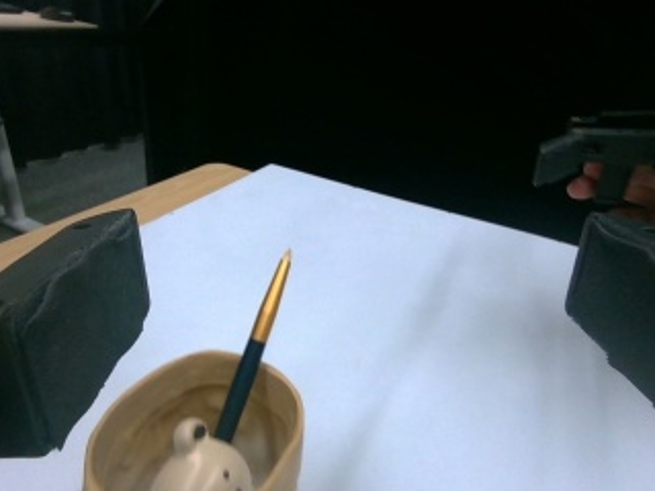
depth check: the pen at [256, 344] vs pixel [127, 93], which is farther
It would be pixel [127, 93].
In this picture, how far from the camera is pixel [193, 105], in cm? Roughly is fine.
Approximately 113 centimeters.
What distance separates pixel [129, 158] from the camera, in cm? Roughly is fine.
Depth: 230 centimeters.
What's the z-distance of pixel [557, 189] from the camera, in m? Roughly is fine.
Somewhere near 0.68 meters.
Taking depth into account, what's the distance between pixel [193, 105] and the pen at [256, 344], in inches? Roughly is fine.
42 inches or so.
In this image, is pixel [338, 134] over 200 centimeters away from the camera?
nope
